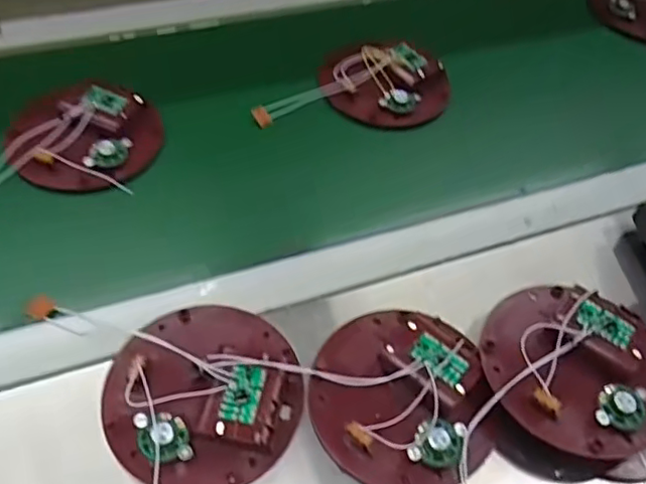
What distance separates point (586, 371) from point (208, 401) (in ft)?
0.78

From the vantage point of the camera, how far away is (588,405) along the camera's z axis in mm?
377

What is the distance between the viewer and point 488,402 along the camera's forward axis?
37.8 centimetres

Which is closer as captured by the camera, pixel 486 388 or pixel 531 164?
pixel 486 388

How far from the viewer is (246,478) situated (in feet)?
1.20

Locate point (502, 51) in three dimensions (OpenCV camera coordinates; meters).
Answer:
(0.348, -0.369, 1.202)

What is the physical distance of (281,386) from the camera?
383mm

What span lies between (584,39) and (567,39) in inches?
1.21

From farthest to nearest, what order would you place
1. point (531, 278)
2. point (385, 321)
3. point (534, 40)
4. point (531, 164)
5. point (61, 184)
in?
1. point (531, 164)
2. point (534, 40)
3. point (531, 278)
4. point (61, 184)
5. point (385, 321)

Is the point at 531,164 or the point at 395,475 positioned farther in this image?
the point at 531,164

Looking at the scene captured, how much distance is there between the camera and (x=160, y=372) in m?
0.40

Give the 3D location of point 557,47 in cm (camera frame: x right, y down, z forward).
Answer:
(43.3, -35.8, 114.2)

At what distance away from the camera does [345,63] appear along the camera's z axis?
58.7 centimetres

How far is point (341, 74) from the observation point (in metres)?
0.58

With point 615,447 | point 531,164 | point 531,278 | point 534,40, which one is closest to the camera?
point 615,447

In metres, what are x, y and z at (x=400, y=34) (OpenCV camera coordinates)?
(0.157, -0.419, 1.253)

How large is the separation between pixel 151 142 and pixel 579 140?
38.51 inches

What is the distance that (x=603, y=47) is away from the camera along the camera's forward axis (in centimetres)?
109.2

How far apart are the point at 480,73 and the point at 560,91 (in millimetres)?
162

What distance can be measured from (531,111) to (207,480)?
3.564ft

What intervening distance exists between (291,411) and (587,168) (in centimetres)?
104.5

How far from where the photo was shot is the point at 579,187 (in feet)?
1.74

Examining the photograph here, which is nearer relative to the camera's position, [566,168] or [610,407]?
[610,407]
